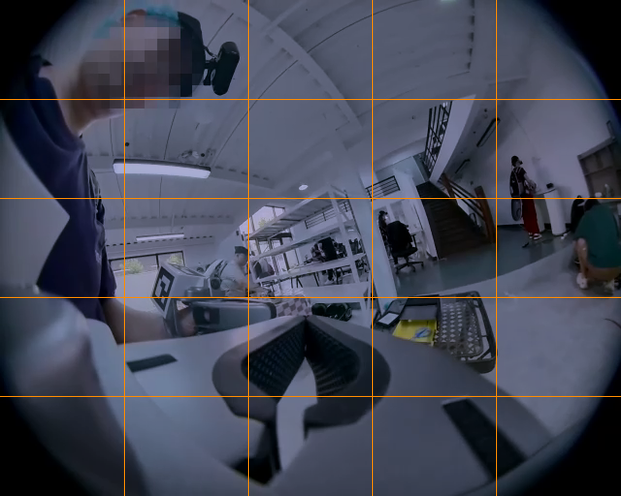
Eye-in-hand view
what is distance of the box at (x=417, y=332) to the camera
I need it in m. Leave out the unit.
0.56
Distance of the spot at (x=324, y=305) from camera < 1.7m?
no
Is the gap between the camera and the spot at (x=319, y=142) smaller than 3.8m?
yes
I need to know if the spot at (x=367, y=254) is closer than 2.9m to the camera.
yes
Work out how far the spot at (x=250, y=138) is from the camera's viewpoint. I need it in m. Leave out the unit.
1.67
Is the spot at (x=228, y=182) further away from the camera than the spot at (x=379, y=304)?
yes
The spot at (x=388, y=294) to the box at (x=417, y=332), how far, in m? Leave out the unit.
1.31
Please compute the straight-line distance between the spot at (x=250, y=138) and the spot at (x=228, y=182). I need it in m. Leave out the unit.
0.88
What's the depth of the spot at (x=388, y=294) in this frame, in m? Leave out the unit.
1.75
